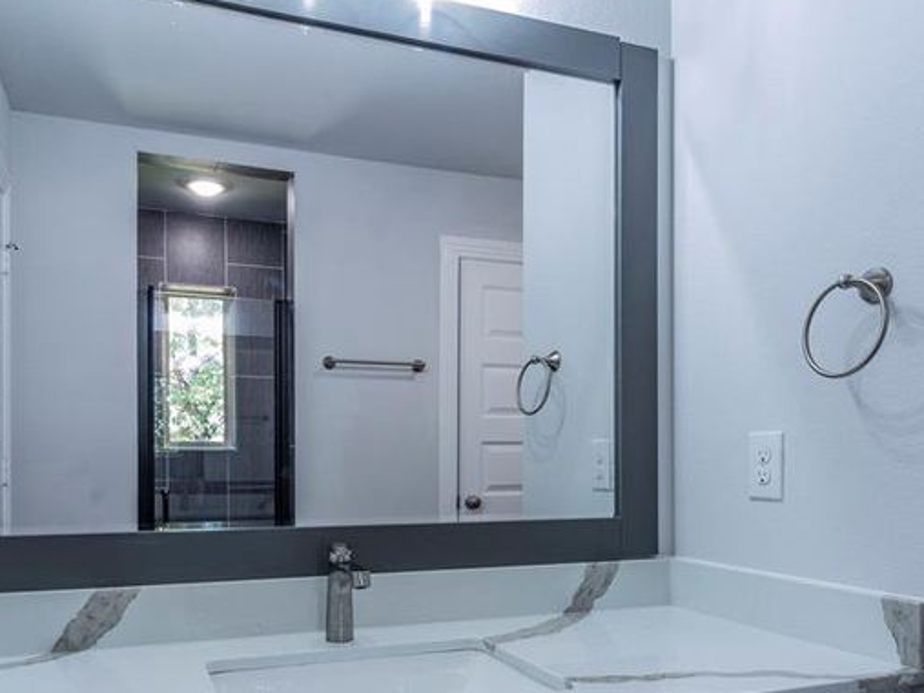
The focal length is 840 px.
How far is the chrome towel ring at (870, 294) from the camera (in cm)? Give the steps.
Edge pixels: (848, 273), (848, 378)
Real size ≈ 15.2 cm
Size in pixels = 378 − 273 = 105 px
Depth = focal length × real size ÷ size in pixels = 840 × 15.2 ÷ 105 = 121.6 cm
